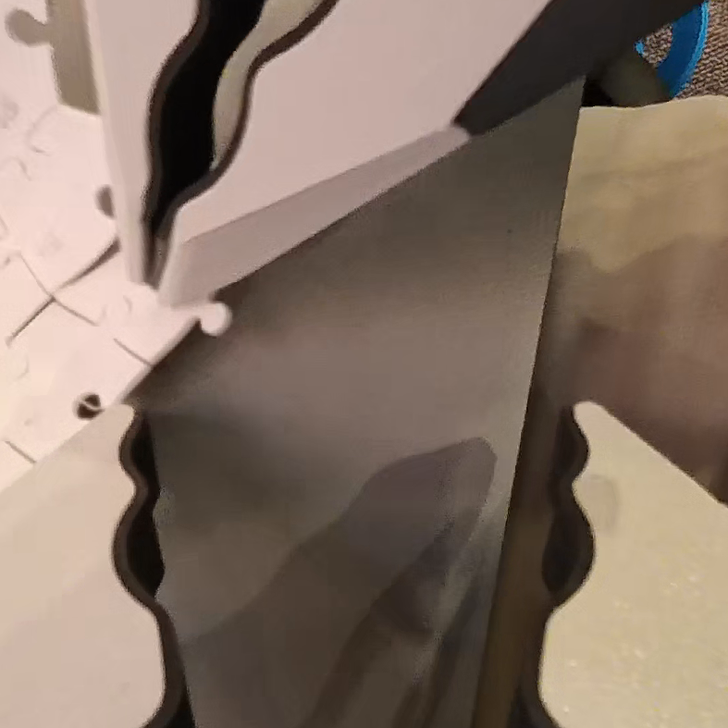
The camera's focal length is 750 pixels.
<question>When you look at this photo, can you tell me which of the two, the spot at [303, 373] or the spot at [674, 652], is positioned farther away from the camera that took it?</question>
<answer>the spot at [303, 373]</answer>
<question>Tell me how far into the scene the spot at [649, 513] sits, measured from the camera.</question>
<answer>9.6 cm</answer>
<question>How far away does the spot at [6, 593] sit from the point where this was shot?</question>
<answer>8.1 cm</answer>
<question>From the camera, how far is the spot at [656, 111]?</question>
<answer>25.9 cm</answer>
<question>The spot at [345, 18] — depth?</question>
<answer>9.0 cm</answer>
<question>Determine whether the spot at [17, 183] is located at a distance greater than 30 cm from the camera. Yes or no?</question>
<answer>no</answer>
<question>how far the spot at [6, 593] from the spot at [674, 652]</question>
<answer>7.3 cm</answer>
